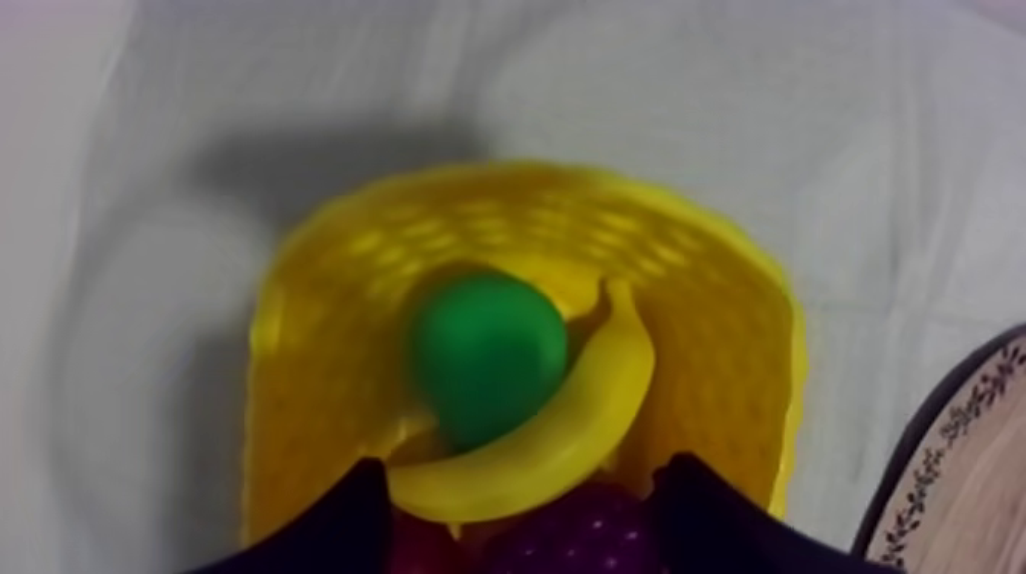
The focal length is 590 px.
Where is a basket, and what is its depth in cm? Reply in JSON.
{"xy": [574, 216], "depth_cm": 22.0}
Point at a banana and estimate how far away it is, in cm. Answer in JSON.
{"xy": [483, 484], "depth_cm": 23.4}
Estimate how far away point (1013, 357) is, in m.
0.267
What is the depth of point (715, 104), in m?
0.299
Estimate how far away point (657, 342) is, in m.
0.259
